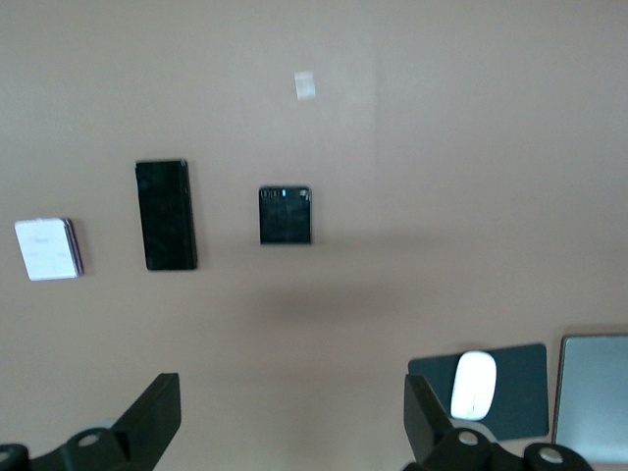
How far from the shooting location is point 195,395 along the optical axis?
601mm

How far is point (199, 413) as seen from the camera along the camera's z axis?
608mm

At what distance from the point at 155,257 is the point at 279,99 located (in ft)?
0.933

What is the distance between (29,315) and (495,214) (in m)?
0.708

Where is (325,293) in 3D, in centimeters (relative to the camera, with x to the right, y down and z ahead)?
(1.2, 7.9, 55.7)

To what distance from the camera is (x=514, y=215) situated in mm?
523

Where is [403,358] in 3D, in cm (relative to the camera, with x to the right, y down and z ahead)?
(13.1, 18.0, 57.5)

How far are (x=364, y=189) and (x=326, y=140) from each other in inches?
3.31

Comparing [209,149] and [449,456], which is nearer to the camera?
[449,456]

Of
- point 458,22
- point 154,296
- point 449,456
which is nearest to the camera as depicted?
point 449,456

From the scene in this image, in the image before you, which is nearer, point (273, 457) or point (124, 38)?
point (124, 38)

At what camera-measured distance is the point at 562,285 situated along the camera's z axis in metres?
0.542

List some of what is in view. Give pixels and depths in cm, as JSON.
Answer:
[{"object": "shut silver laptop", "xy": [594, 398], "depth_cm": 56.5}, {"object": "long slim black slab", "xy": [166, 215], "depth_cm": 53.8}, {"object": "white mouse", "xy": [474, 384], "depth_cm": 56.3}]

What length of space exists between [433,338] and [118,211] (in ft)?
1.624

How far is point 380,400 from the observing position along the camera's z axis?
592mm

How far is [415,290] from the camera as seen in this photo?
55.1 centimetres

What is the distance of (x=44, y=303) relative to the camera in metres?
0.576

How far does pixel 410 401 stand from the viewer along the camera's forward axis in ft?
0.456
